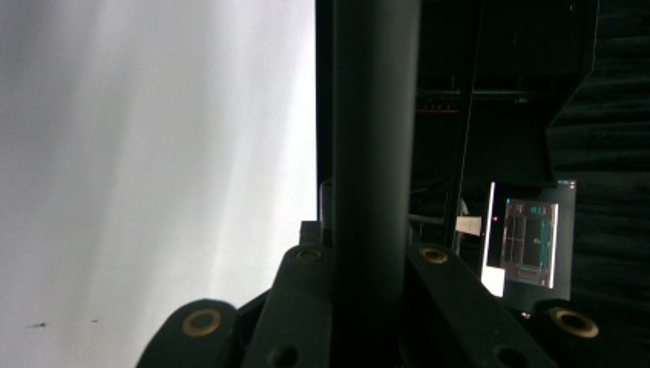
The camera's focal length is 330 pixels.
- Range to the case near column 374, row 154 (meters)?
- about 0.054 meters
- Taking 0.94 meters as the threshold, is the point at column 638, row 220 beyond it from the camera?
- yep
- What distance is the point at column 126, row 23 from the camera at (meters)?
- about 0.126 meters
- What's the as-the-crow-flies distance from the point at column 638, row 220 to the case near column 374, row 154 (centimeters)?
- about 256.5 centimeters
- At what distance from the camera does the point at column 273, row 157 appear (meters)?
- about 0.230 meters
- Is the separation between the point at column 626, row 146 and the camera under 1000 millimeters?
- nope
